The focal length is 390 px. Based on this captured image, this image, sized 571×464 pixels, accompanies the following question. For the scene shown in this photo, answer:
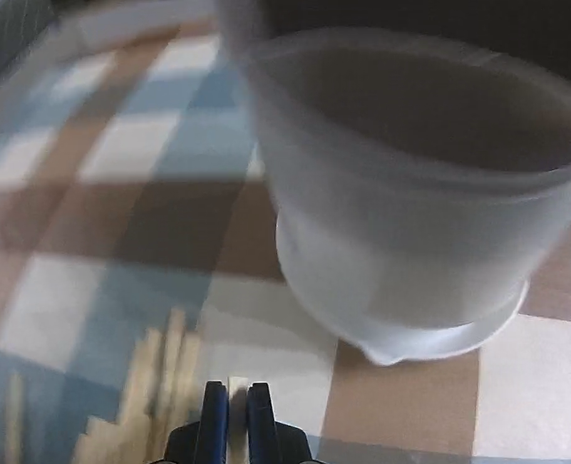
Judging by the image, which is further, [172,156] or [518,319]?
[172,156]

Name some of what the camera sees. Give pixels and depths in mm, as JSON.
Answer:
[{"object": "white divided utensil holder", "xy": [410, 211], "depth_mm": 80}]

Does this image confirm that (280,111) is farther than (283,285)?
No

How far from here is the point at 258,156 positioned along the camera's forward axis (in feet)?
0.750

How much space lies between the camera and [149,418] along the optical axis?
0.143 meters

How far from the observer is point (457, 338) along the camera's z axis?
0.441 ft

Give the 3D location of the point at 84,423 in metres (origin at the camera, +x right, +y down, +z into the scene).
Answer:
(-0.092, 0.086, 0.143)

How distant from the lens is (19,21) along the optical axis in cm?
70.2

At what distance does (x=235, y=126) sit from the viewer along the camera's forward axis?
0.820 feet

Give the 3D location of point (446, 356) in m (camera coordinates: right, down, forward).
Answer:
(0.065, 0.046, 0.137)

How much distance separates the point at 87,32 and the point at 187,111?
62.84 inches

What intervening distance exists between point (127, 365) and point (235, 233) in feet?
0.278

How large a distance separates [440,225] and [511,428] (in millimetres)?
109

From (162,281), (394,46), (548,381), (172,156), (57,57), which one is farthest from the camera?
(57,57)

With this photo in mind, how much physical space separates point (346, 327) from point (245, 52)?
9.8 cm

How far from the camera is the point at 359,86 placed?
0.083 m

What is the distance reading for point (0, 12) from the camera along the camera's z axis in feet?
2.071

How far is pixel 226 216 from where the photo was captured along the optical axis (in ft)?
0.668
